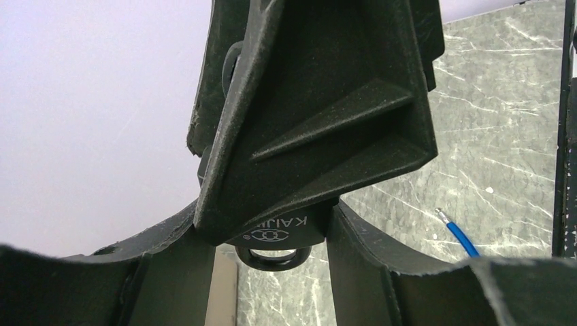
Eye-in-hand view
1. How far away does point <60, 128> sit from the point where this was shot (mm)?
approx. 563 millimeters
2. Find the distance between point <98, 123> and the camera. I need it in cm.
approx. 60.9 centimeters
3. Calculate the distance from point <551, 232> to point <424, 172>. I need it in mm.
approx. 188 millimeters
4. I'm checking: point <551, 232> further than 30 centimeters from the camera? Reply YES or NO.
YES
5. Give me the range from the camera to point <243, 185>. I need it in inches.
approx. 3.6 inches
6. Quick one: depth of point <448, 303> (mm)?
approx. 43 millimeters
